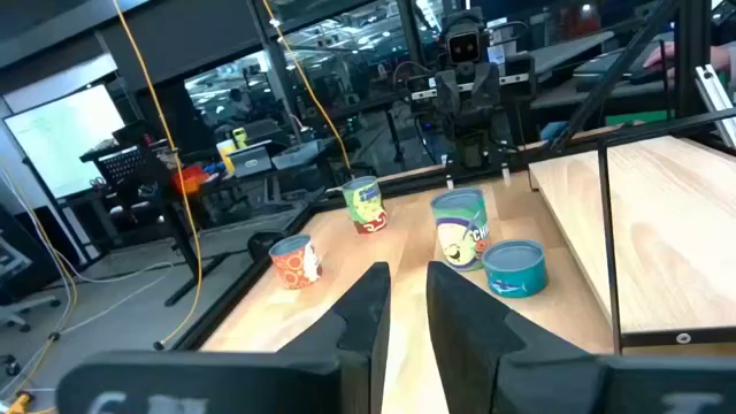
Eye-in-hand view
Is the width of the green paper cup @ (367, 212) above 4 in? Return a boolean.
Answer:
False
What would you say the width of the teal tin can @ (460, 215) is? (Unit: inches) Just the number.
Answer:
2.3
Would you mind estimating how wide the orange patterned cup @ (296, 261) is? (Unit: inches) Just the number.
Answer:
2.3
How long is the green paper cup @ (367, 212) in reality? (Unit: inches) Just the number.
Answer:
3.8
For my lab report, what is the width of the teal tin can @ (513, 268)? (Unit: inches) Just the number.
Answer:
2.3
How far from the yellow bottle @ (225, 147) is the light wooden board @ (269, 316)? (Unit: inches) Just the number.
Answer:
79.7
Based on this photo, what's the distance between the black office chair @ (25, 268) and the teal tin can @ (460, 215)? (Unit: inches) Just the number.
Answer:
186.4
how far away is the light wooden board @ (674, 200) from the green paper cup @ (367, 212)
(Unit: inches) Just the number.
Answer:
16.2
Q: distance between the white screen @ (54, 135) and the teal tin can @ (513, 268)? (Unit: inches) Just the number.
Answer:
176.0
